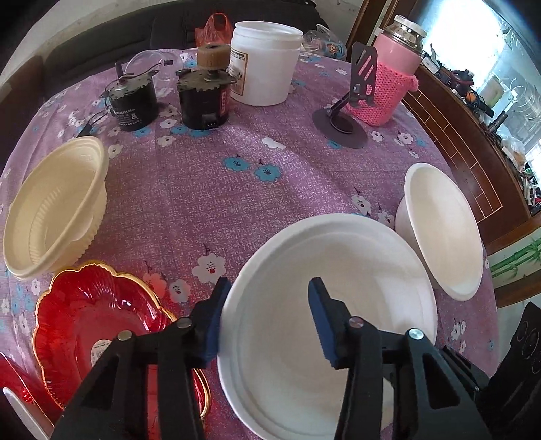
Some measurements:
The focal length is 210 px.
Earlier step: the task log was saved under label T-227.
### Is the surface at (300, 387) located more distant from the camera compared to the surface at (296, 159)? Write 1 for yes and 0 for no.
0

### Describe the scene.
A black gripper reaches toward a large white bowl on a purple floral tablecloth. Around it are other pale bowls, a red dish with a gold scalloped rim, dark jars and a pink bottle. Part of a black sofa is visible at the back.

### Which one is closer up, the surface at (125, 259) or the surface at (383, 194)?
The surface at (125, 259)

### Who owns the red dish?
The photo can't tell.

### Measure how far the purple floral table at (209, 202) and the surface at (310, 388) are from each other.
16.3 cm

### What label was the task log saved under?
T-227.

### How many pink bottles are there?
Just one.

